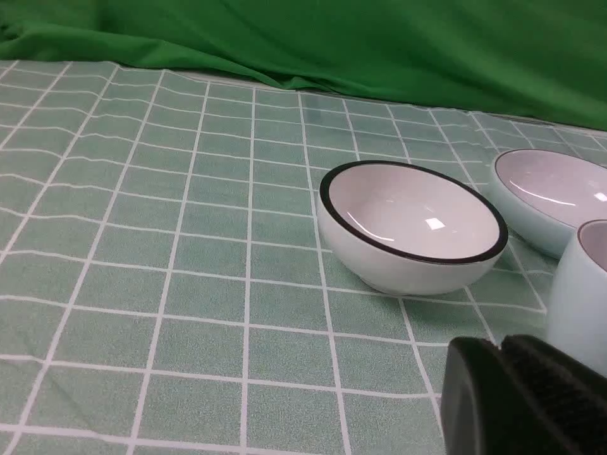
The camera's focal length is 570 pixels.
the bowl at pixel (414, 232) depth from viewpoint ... 38.0 cm.
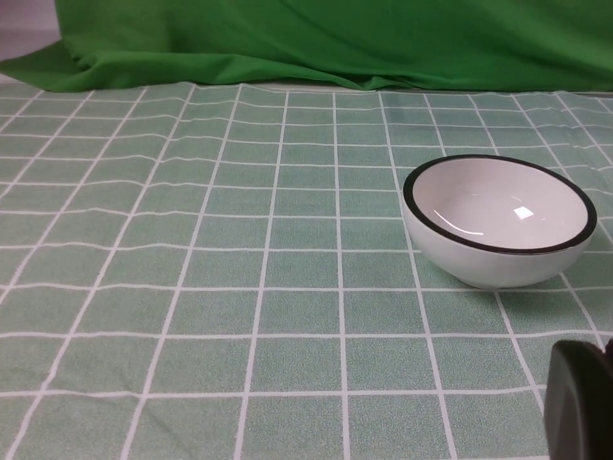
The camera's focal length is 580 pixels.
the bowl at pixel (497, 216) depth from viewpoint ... 38.2 cm.
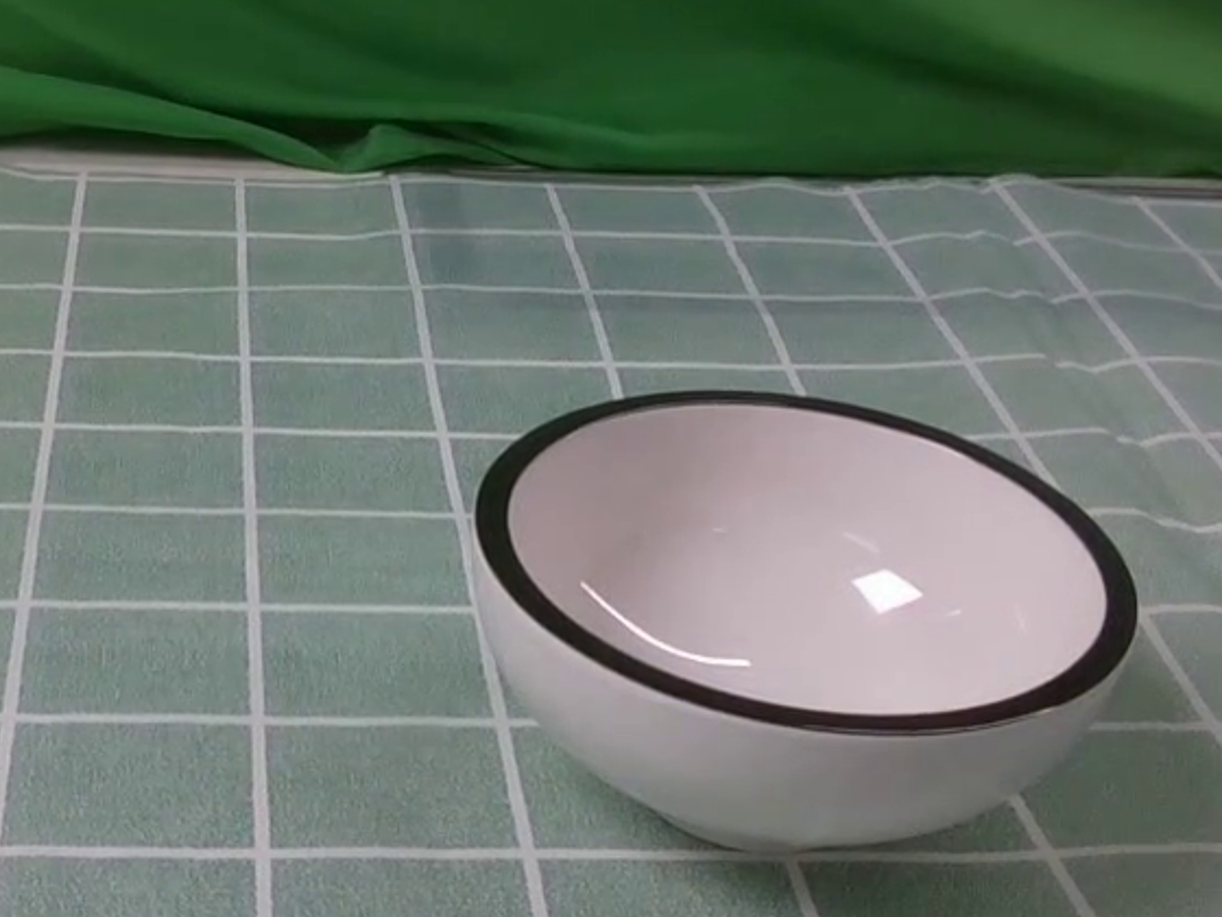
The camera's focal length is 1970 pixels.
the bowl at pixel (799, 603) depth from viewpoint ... 38.2 cm.
